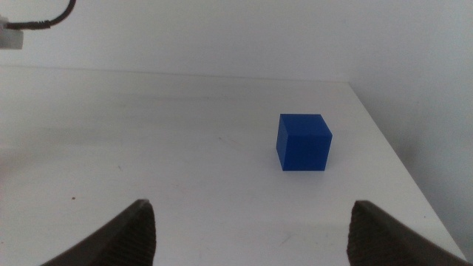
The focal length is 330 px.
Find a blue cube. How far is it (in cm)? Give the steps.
Position in the image: (303, 142)
Opposite edges: (304, 114), (304, 170)
Span in pixels = 170 - 114 = 56 px
True span ~ 6.9 cm
Distance from the camera = focal length * true span / span in pixels = 330 * 6.9 / 56 = 40.7 cm
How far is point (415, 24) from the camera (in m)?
0.599
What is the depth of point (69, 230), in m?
0.307
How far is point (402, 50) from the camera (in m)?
0.623
